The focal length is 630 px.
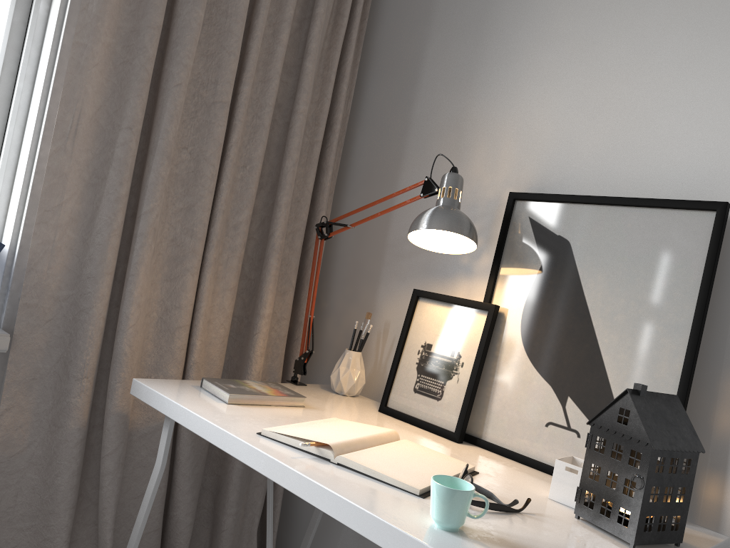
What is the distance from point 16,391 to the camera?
1493 mm

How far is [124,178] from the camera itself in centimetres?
154

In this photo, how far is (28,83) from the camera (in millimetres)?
1555

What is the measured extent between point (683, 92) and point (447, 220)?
57 centimetres

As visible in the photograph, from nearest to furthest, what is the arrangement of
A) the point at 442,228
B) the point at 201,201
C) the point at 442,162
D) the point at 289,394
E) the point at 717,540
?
the point at 717,540 < the point at 442,228 < the point at 289,394 < the point at 201,201 < the point at 442,162

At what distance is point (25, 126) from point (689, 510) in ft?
5.64

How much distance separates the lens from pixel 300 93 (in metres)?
1.86

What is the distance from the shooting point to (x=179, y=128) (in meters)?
1.66

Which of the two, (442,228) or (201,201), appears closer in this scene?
(442,228)

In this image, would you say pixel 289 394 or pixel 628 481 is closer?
pixel 628 481

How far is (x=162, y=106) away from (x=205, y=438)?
84 cm

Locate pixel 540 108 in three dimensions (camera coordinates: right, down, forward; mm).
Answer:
(446, -413, 1603)

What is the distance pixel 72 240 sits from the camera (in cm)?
152

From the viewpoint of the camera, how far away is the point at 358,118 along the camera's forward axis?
6.82ft

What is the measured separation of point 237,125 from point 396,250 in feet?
1.88

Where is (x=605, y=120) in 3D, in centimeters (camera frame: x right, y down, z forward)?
(56, -35, 148)

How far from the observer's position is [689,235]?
1.26m

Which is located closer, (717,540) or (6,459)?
(717,540)

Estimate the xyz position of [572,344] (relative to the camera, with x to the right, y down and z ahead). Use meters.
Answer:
(0.45, 0.16, 1.38)

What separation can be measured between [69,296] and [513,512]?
3.70ft

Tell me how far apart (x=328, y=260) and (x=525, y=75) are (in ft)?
2.73

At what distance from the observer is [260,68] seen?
1.83 m

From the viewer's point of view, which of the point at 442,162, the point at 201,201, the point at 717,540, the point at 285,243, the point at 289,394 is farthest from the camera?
the point at 285,243
